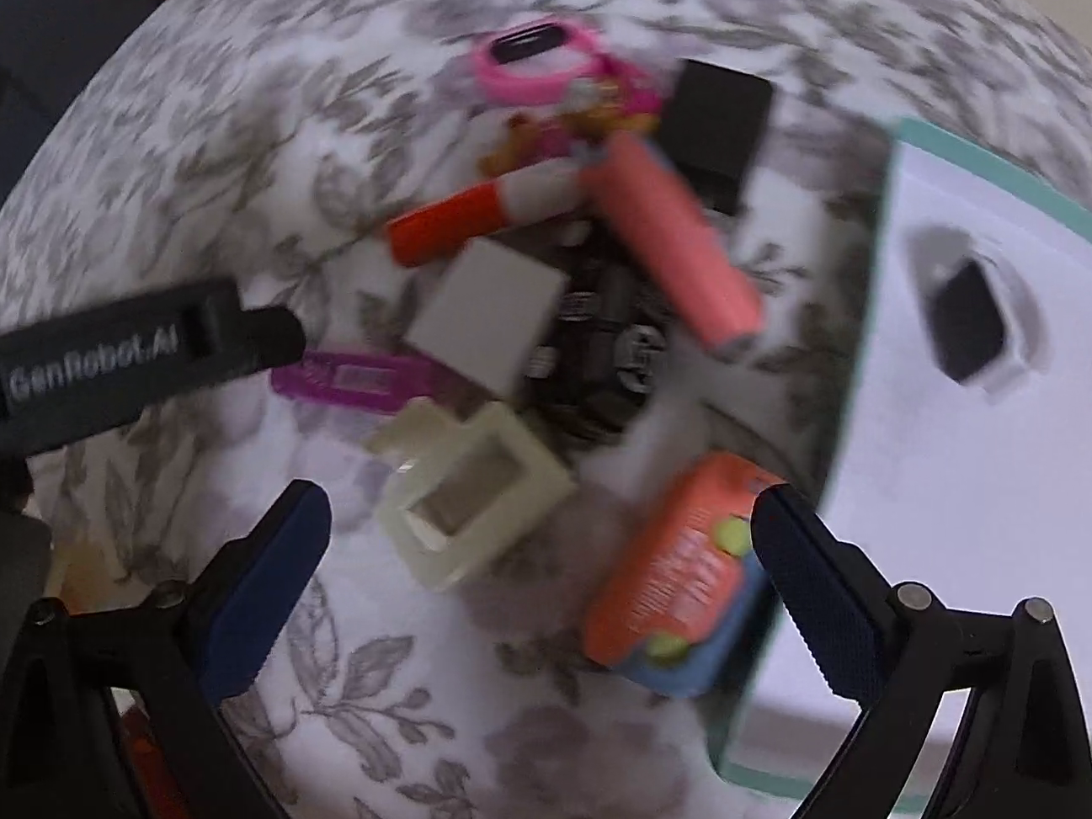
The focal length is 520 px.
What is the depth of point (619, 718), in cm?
12.6
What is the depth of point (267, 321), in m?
0.136
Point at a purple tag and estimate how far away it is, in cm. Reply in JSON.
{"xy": [359, 384], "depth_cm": 16.1}
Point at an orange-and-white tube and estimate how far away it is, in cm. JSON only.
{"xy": [482, 214], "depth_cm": 16.8}
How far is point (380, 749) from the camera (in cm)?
13.2
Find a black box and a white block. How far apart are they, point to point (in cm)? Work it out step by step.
Black box: at (721, 117), depth ~ 16.8 cm
White block: at (490, 319), depth ~ 15.8 cm
Gap in the image plane ~ 11.0 cm
Depth gap = 16.8 - 15.8 = 1.0 cm
Distance = sqrt(gap in the image plane**2 + depth gap**2) = sqrt(11.0**2 + 1.0**2) = 11.0 cm
